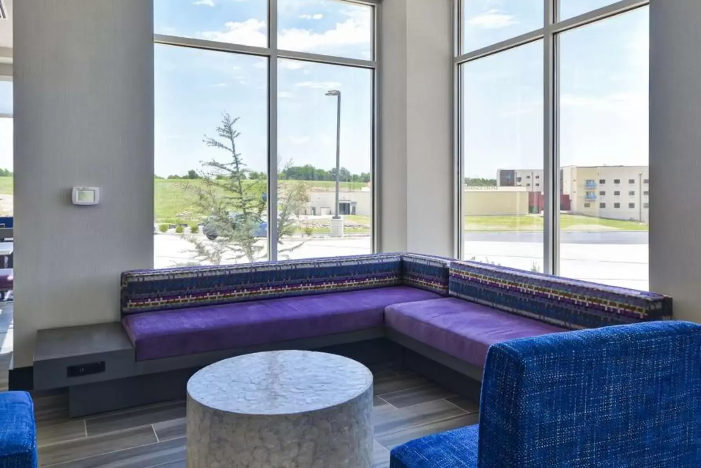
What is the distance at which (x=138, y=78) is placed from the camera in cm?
371

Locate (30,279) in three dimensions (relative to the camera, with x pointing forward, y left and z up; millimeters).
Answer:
(3498, 2021, -274)

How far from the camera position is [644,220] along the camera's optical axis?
135 inches

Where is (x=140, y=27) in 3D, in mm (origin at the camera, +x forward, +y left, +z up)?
(3679, 1451, 1432)

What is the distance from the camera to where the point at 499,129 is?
181 inches

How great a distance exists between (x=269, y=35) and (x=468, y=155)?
208cm

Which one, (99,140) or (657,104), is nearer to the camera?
(657,104)

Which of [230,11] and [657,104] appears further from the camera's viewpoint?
[230,11]

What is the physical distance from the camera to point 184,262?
438 centimetres

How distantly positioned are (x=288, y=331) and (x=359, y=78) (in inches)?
105

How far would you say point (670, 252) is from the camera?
115 inches

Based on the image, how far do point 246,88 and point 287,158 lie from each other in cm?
69

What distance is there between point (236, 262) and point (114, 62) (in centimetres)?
182

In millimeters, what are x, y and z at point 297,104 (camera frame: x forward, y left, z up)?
(4828, 474, 1164)

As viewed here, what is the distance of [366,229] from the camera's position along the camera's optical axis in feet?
17.1

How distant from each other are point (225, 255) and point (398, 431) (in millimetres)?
2236

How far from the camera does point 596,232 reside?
3.78 meters

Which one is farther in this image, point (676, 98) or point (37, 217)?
point (37, 217)

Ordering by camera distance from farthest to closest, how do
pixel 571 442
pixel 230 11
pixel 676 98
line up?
pixel 230 11, pixel 676 98, pixel 571 442

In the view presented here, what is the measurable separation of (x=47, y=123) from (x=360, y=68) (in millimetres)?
2759

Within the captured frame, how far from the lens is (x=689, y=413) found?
1.37 metres

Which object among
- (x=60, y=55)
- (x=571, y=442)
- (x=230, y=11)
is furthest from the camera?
(x=230, y=11)

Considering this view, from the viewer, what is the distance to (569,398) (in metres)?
1.20
